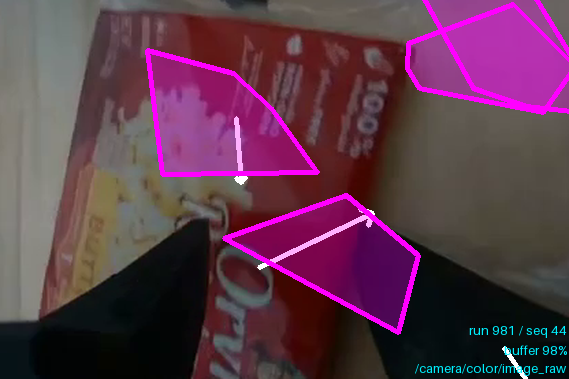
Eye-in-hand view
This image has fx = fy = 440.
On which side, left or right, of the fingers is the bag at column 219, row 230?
Left
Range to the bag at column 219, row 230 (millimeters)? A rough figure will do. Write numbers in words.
One hundred six millimetres
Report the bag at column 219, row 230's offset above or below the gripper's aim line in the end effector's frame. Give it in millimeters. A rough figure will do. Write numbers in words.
Up four millimetres
